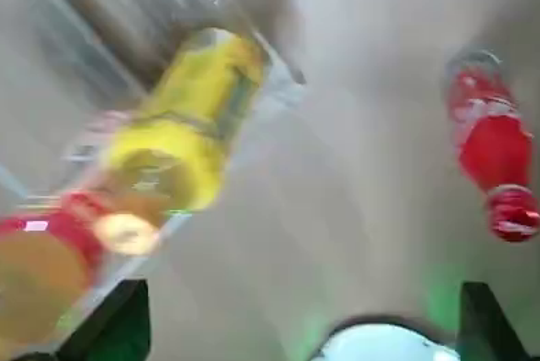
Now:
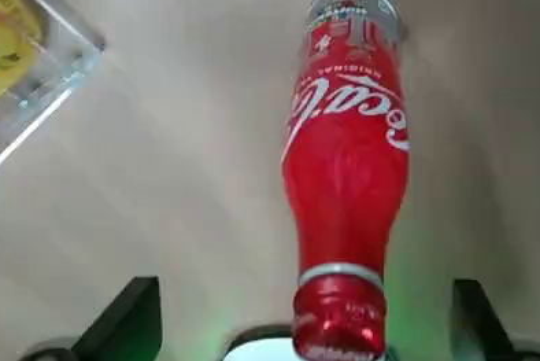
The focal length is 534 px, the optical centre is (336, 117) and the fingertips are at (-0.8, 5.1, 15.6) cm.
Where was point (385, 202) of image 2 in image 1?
[525, 161]
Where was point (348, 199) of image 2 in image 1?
[507, 157]
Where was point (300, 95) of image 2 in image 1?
[464, 108]
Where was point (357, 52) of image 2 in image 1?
[494, 86]
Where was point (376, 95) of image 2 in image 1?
[511, 108]
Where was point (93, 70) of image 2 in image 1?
[295, 100]
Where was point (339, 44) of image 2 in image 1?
[481, 81]
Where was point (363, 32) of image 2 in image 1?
[493, 76]
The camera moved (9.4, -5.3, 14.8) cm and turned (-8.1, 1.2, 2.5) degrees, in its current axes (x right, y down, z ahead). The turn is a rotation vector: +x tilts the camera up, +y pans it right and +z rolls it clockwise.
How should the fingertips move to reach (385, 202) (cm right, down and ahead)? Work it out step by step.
Match in image 1: (525, 161)
Lens distortion: small
Without the rotation = (525, 161) rotated by (8.1, -1.2, -2.5) degrees = (512, 77)
Parallax in x = 512 - 385 = 127 px
Pixels from centre = 512 - 336 = 176 px
Depth = (focal length * move right - pixels from centre * move ahead) / parallax = (534 * 9.4 - 176 * 14.8) / 127 = (5019.6 - 2604.8) / 127 = 2414.8 / 127 = 19.0 cm
Right of the camera = (x - centre x) * depth / focal length = (385 - 336) * 19.0 / 534 = 1.7 cm
Down from the camera = (y - centre y) * depth / focal length = (202 - 117) * 19.0 / 534 = 3.0 cm
Offset = (right, down, depth) - fingertips = (1.7, 3.0, 19.0) - (-0.8, 5.1, 15.6) = (2.5, -2.1, 3.4) cm
Between the fingers? no
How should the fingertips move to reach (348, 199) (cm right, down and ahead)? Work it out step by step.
Match in image 1: (507, 157)
Lens distortion: small
Without the rotation = (507, 157) rotated by (8.1, -1.2, -2.5) degrees = (495, 74)
Parallax in x = 495 - 348 = 147 px
Pixels from centre = 495 - 336 = 159 px
Depth = (focal length * move right - pixels from centre * move ahead) / parallax = (534 * 9.4 - 159 * 14.8) / 147 = (5019.6 - 2353.2) / 147 = 2666.4 / 147 = 18.1 cm
Right of the camera = (x - centre x) * depth / focal length = (348 - 336) * 18.1 / 534 = 0.4 cm
Down from the camera = (y - centre y) * depth / focal length = (199 - 117) * 18.1 / 534 = 2.8 cm
Offset = (right, down, depth) - fingertips = (0.4, 2.8, 18.1) - (-0.8, 5.1, 15.6) = (1.2, -2.3, 2.5) cm
Between the fingers? no
